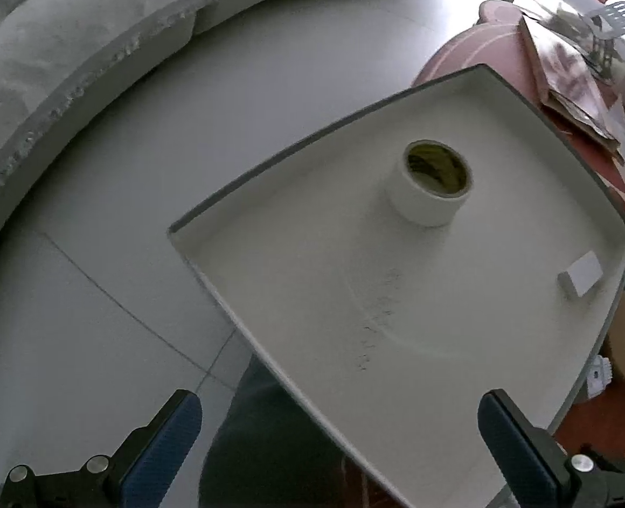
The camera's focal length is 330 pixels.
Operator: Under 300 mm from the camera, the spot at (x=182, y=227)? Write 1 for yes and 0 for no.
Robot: 1
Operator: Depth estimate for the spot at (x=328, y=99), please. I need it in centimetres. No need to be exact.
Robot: Around 86 cm.
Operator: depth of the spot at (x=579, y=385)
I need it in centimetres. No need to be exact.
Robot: Around 13 cm.
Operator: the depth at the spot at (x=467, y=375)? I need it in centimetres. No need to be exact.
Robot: Around 16 cm.
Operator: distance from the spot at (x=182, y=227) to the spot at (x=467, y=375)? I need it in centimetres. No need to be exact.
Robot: Around 17 cm.
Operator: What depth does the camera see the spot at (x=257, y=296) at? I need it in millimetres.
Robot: Around 170 mm.
